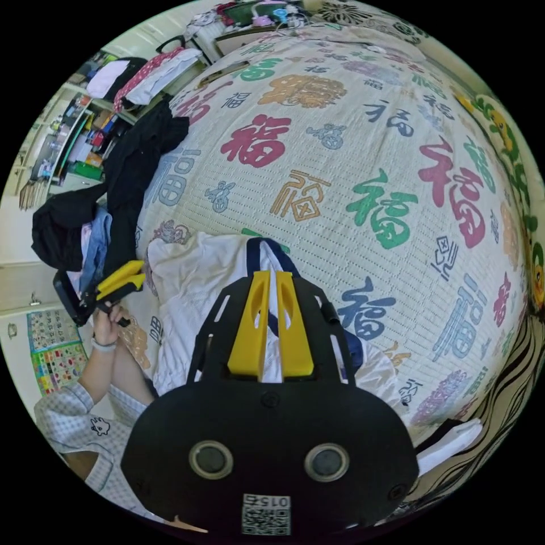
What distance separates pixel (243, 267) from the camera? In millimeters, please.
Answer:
Roughly 226 mm
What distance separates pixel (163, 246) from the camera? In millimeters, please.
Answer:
Roughly 272 mm
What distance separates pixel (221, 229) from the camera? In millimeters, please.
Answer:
Roughly 238 mm
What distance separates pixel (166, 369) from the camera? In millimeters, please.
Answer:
Roughly 293 mm
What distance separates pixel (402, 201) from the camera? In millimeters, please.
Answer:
Roughly 167 mm
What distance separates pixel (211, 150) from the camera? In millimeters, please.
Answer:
Roughly 238 mm
